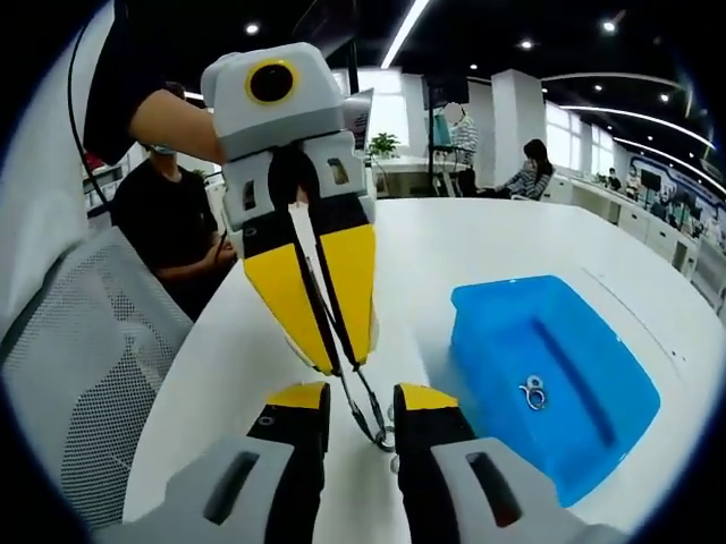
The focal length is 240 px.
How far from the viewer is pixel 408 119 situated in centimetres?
356.2

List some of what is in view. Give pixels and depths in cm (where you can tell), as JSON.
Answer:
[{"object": "tweezers", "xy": [329, 307]}, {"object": "blurred washer", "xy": [383, 434], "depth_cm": 12.5}]

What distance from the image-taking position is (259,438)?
0.060m

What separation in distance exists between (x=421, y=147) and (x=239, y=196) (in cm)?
445.4

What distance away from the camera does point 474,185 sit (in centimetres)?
215.8

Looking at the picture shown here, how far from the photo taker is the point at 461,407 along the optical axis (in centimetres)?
13.8

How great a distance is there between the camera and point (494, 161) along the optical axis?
12.175 feet

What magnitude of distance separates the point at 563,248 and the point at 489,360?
1.278 feet

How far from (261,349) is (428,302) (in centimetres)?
17.1

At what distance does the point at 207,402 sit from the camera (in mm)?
141

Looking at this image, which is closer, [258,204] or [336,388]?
[258,204]

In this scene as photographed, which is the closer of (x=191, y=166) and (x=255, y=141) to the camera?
(x=255, y=141)

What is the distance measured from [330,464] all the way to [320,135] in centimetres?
19.9

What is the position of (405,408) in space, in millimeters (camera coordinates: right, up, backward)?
(16, -51, -82)

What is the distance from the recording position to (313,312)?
0.240 feet

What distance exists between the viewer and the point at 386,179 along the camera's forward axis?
120.02 inches

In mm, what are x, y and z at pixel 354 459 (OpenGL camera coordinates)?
(-6, -109, -112)

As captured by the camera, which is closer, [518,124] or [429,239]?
[429,239]
